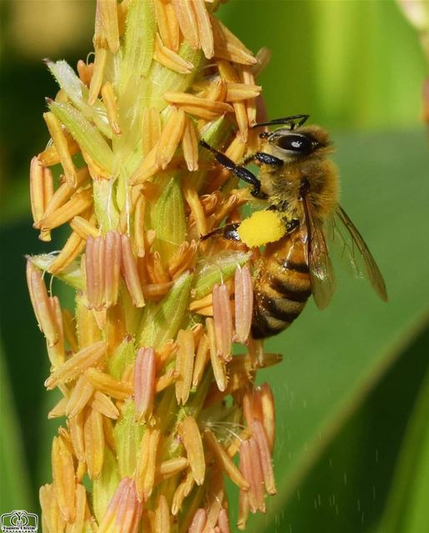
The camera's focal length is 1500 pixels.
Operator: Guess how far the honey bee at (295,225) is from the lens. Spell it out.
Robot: Ten centimetres.
